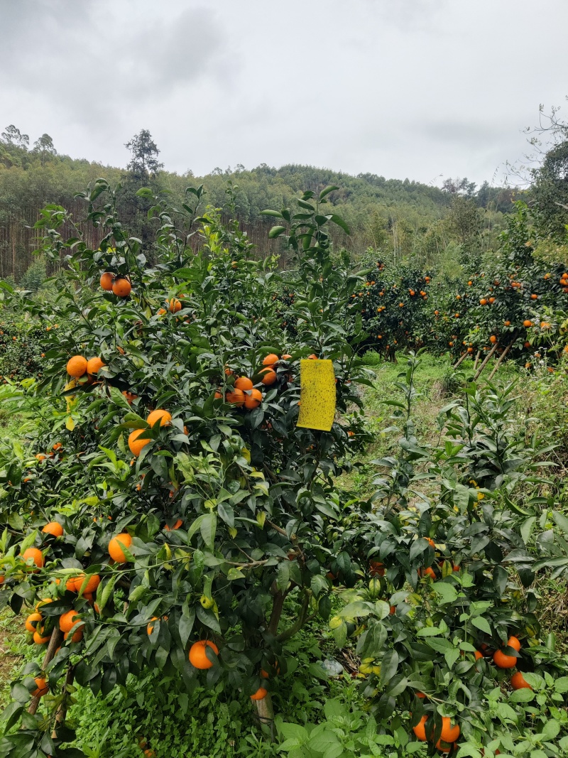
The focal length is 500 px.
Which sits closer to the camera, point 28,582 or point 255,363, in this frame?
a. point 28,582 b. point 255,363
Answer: a. point 28,582
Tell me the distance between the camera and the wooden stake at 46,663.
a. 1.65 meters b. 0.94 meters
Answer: a. 1.65 meters
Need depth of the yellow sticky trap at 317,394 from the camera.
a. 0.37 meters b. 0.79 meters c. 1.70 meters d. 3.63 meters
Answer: c. 1.70 meters
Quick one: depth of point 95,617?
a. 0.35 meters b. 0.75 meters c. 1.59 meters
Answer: c. 1.59 meters
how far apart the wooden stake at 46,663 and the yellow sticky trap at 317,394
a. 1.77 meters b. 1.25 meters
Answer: b. 1.25 meters
